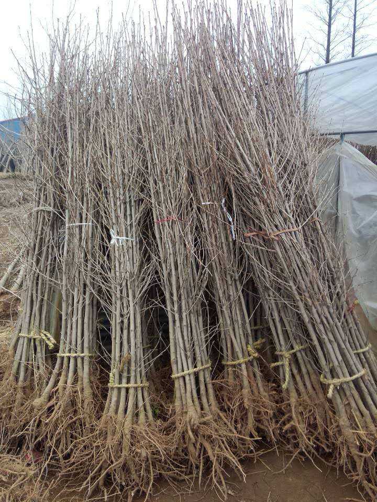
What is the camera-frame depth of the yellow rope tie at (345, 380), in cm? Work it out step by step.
Edges: (320, 380), (367, 373)
True span across the view ≈ 30.1 cm
Apparent span = √((367 - 320)² + (380 - 373)²) = 48 px
Focal length ≈ 370 px
Distance from the camera = focal length · true span / apparent span = 370 · 30.1 / 48 = 232.0 cm
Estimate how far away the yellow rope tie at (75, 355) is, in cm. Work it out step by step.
Edges: (57, 355), (94, 355)
True span across the view ≈ 27.1 cm
Apparent span = 94 - 57 = 37 px
Distance from the camera = focal length · true span / apparent span = 370 · 27.1 / 37 = 271.0 cm
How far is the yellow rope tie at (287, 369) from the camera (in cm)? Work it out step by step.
Edges: (304, 344), (283, 389)
True span across the view ≈ 35.3 cm
Apparent span = √((304 - 283)² + (389 - 344)²) = 50 px
Distance from the camera = focal length · true span / apparent span = 370 · 35.3 / 50 = 261.2 cm
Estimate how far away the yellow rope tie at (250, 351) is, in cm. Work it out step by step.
Edges: (222, 362), (265, 341)
True span across the view ≈ 35.5 cm
Apparent span = √((265 - 222)² + (362 - 341)²) = 48 px
Distance from the camera = focal length · true span / apparent span = 370 · 35.5 / 48 = 273.6 cm
